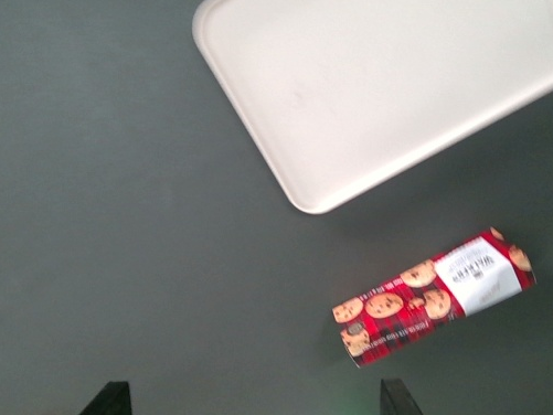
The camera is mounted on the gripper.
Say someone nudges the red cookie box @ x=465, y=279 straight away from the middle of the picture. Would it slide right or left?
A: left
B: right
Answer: B
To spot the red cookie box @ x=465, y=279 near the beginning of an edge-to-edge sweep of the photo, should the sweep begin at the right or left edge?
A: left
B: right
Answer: B
